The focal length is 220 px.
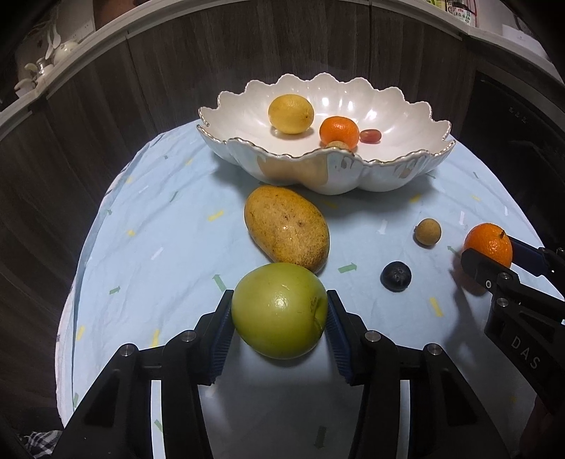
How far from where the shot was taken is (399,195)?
7.21 inches

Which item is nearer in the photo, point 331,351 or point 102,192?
point 331,351

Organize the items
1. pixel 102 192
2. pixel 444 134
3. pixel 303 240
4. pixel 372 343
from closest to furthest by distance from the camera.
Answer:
pixel 372 343 → pixel 303 240 → pixel 444 134 → pixel 102 192

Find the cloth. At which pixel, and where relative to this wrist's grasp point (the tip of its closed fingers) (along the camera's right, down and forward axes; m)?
(159, 254), offset (-0.100, -0.023, 0.030)

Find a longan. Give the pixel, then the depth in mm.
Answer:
[427,231], 140 mm

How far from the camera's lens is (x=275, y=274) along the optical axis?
0.093m

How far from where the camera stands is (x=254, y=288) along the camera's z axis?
3.51 inches

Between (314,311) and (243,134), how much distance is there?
234 millimetres

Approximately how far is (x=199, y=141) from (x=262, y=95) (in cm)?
11.6

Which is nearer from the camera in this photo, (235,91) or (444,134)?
(444,134)

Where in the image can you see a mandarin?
[338,132]

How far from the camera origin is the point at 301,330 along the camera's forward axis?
0.264 ft

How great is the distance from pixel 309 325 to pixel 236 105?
0.917 ft

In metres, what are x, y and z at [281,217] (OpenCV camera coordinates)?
(0.001, -0.014, 0.138)

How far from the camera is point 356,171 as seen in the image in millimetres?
127

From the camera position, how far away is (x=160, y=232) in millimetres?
175

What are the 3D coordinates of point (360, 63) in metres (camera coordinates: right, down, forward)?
(0.204, -0.448, 0.384)

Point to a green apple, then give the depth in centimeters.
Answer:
(278, 311), 8.2 centimeters

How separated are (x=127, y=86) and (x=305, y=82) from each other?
44.8 centimetres

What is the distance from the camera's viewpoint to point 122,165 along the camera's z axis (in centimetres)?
51.7

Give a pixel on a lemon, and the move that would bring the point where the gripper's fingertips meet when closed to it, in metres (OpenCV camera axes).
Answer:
[291,114], offset (0.014, -0.179, 0.089)

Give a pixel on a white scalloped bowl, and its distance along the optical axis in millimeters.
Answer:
(405, 169), 127 millimeters

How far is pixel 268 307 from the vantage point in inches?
3.25
